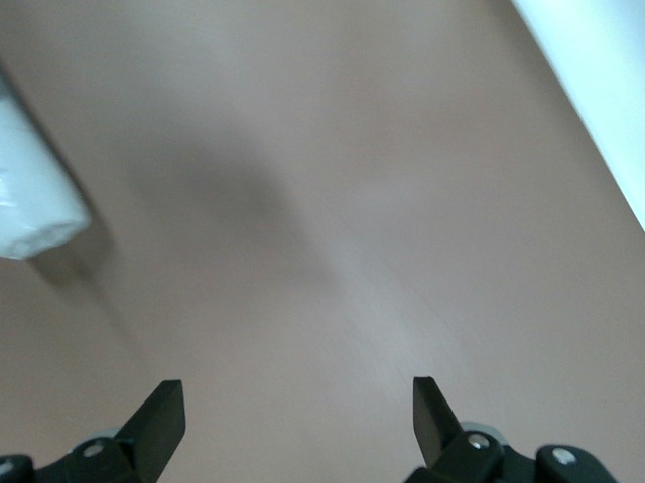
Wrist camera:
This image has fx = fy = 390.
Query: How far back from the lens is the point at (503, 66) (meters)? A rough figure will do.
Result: 0.36 m
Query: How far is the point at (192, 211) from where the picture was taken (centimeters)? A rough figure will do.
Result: 34 cm
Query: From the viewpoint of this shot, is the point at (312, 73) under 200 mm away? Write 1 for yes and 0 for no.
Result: 0
